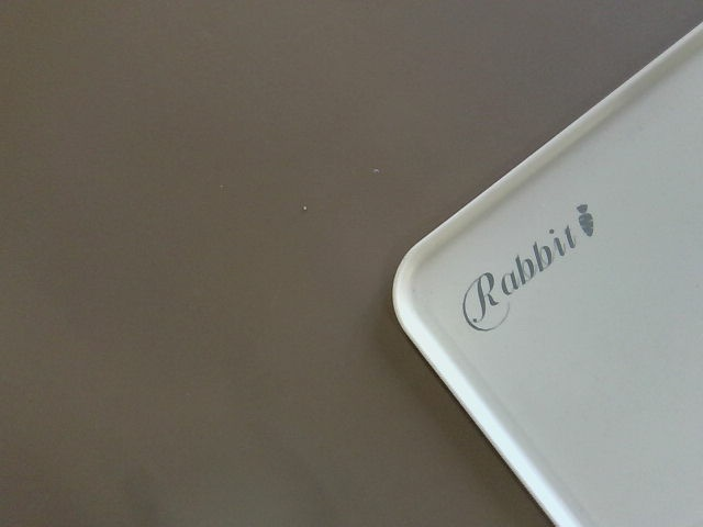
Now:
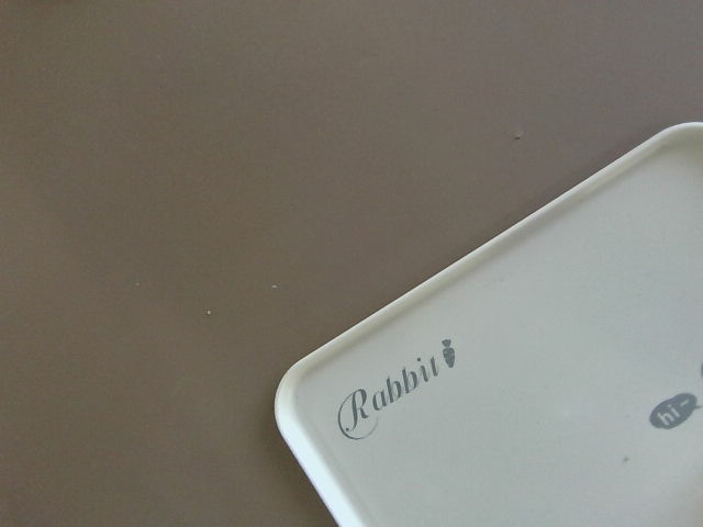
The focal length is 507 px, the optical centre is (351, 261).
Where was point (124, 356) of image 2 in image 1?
[213, 268]
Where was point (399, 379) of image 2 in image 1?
[530, 256]
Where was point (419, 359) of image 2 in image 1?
[551, 231]
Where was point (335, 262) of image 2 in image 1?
[443, 134]
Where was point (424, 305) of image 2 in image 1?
[551, 168]
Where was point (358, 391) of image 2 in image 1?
[484, 275]
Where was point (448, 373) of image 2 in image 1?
[588, 244]
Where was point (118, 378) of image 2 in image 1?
[207, 294]
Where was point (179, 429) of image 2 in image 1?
[281, 344]
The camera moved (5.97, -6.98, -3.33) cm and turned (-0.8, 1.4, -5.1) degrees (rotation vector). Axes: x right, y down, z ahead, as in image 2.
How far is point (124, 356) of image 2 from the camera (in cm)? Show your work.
Match in image 1: (213, 268)
Lens distortion: small
Corrected for the turn = (213, 268) rotated by (0.8, -1.4, 5.1) degrees = (200, 248)
Parallax in y = 248 − 356 = -108 px
Pixels from centre = 248 − 261 = -13 px
Depth = (focal length × move down − pixels from centre × move ahead) ÷ parallax = (507 × (-6.98) − (-13) × (-3.33)) ÷ (-108) = (-3538.86 − 43.29) ÷ (-108) = -3582.15 ÷ (-108) = 33.2 cm
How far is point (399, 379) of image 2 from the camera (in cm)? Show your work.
Match in image 1: (530, 256)
Lens distortion: small
Corrected for the turn = (530, 256) rotated by (0.8, -1.4, 5.1) degrees = (516, 264)
Parallax in x = 516 − 399 = 117 px
Pixels from centre = 516 − 351 = 165 px
Depth = (focal length × move right − pixels from centre × move ahead) ÷ parallax = (507 × 5.97 − 165 × (-3.33)) ÷ 117 = (3026.79 − (-549.45)) ÷ 117 = 3576.24 ÷ 117 = 30.6 cm
